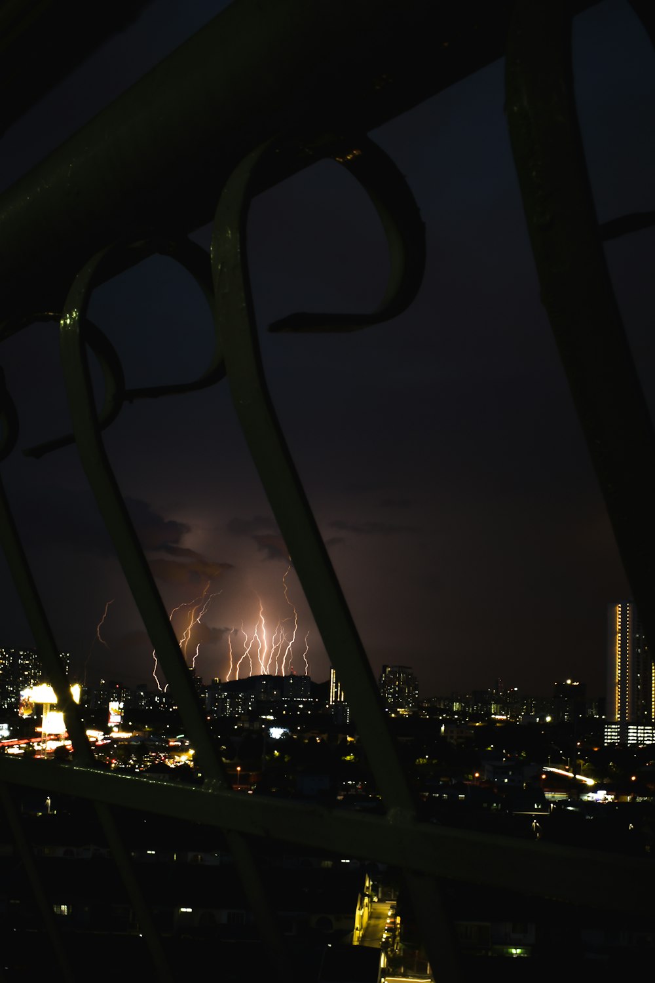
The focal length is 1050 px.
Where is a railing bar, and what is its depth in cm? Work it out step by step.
Pixel: (306, 524)
Opposite edges: (224, 188), (454, 978)
Size in the image = sqrt((454 - 224)^2 + (978 - 188)^2) = 823 px
True size ≈ 50.0 cm
Depth = focal length * true size / size in the image = 1050 * 50.0 / 823 = 63.8 cm
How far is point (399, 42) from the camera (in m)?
0.612
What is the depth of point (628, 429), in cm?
49.6
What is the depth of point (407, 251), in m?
0.672
